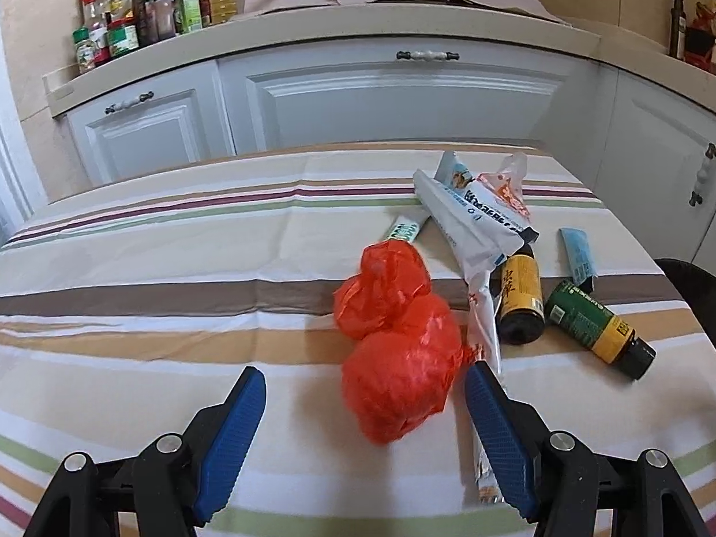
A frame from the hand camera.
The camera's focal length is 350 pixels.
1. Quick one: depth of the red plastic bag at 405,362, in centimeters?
About 12.5 cm.
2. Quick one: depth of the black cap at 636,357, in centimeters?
About 14.0 cm.
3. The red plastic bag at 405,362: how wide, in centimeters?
About 5.1 cm.
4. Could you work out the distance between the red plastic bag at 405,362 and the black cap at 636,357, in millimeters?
About 126 mm.
